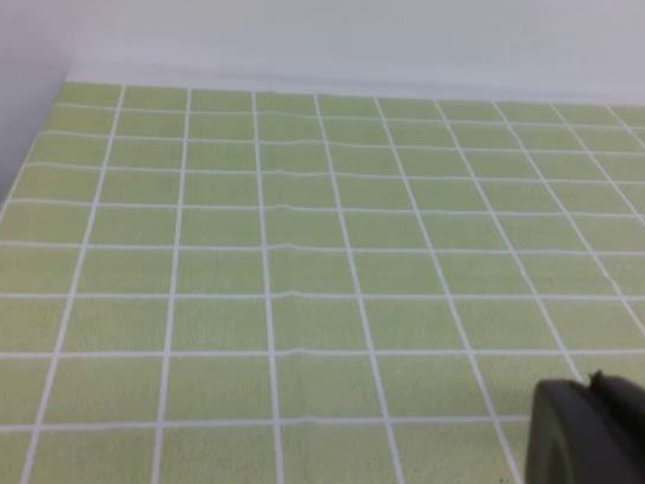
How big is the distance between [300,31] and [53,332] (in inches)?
15.59

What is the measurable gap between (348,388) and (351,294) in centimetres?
7.8

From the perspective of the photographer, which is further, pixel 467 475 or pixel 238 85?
pixel 238 85

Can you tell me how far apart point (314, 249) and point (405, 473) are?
6.93 inches

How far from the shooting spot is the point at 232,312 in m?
0.41

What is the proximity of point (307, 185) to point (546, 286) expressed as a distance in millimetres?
184

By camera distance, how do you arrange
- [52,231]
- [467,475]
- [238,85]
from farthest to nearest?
[238,85], [52,231], [467,475]

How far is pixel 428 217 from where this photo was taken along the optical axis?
1.689ft

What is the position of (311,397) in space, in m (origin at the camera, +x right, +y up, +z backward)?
(-0.005, -0.079, -0.362)

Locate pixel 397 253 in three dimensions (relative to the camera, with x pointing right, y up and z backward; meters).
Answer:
(0.050, -0.007, -0.473)

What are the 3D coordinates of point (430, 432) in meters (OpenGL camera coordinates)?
(0.053, -0.094, -0.352)

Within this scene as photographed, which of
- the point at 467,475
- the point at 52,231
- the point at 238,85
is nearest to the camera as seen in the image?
the point at 467,475

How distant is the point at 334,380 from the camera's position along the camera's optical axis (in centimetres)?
37.3

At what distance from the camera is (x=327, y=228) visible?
489 millimetres

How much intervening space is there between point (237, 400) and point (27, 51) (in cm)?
44.8

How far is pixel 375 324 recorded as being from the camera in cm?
41.3

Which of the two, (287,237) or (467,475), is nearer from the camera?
(467,475)

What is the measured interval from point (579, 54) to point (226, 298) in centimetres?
47.8

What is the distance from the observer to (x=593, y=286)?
18.38 inches

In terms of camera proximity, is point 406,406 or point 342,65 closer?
point 406,406

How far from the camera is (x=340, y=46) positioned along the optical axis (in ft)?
2.22

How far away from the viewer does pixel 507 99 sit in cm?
70.8

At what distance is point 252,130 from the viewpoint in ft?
1.97
